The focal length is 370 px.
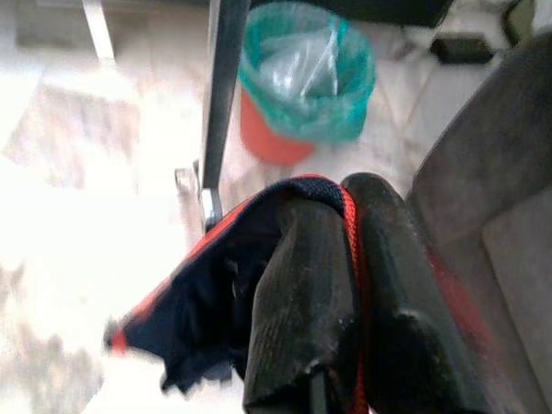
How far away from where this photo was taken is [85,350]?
62.6cm

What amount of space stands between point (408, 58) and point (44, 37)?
39.67 inches

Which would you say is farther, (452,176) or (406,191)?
(406,191)

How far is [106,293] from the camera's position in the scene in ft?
2.210

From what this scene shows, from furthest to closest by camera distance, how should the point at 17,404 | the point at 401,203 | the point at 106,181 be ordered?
1. the point at 106,181
2. the point at 17,404
3. the point at 401,203

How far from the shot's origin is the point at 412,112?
104.0 centimetres

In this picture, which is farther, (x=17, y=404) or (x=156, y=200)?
(x=156, y=200)

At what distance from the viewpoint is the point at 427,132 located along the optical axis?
101.7 cm

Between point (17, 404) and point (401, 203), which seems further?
point (17, 404)

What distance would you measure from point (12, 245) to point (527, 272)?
0.845 m

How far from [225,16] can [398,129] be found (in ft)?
2.836

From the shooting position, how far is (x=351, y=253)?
66mm

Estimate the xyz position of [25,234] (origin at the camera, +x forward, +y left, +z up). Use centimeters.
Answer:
(69.2, 46.5, -5.1)

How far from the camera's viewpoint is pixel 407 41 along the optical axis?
1193 mm

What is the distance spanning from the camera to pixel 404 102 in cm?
105.3

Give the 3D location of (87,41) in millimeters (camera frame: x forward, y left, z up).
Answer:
(911, 464, 408)

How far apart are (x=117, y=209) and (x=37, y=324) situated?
0.241 meters

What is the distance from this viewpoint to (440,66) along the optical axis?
3.840 feet

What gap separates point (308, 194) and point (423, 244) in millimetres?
25

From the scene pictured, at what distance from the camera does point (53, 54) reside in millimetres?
876

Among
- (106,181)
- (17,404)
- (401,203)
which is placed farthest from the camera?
(106,181)

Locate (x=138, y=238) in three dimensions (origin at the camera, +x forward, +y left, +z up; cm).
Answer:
(72.8, 26.8, -6.0)

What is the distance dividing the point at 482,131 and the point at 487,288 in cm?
26.1
